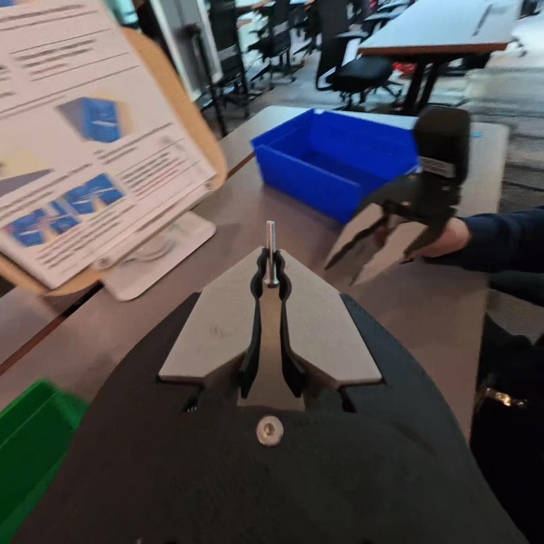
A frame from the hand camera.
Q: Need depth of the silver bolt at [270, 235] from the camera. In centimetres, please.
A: 14.5 cm or so.
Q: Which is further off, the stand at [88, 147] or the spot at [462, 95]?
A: It's the spot at [462, 95].
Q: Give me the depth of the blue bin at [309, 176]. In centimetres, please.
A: The camera is 43.5 cm from the blue bin at [309, 176].
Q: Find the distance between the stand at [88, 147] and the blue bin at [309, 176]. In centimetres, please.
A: 33.9 cm or so.
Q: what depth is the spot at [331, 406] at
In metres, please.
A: Roughly 0.057 m.
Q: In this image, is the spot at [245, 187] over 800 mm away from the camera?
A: no
